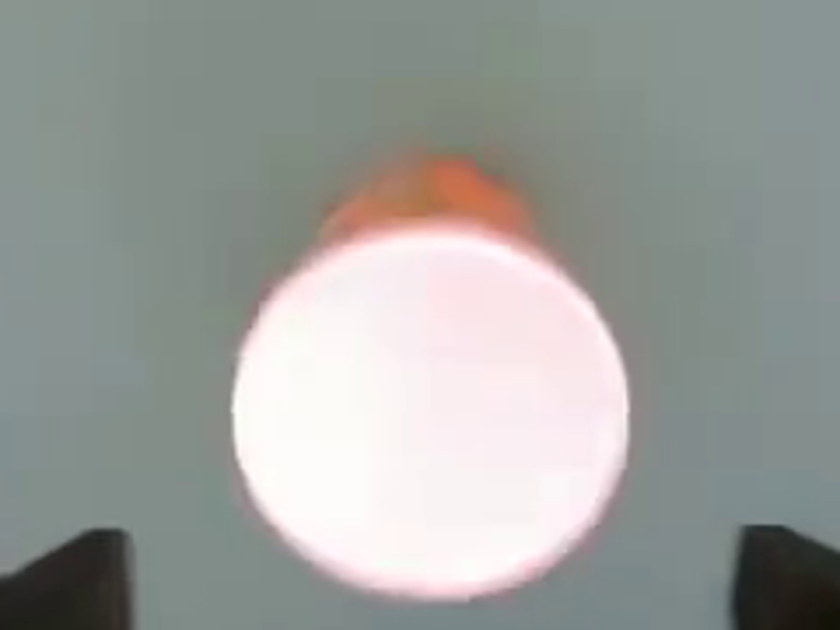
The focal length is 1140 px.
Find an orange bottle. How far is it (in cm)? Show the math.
Position in the image: (428, 400)
Endpoints: (263, 517), (580, 287)
Span in pixels = √((580 - 263)² + (517 - 287)²) = 392 px
Physical span ≈ 4.3 cm
Distance from the camera = focal length · physical span / span in pixels = 1140 · 4.3 / 392 = 12.5 cm
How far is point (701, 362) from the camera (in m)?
0.182
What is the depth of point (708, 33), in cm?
16.3
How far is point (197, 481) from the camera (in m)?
0.198
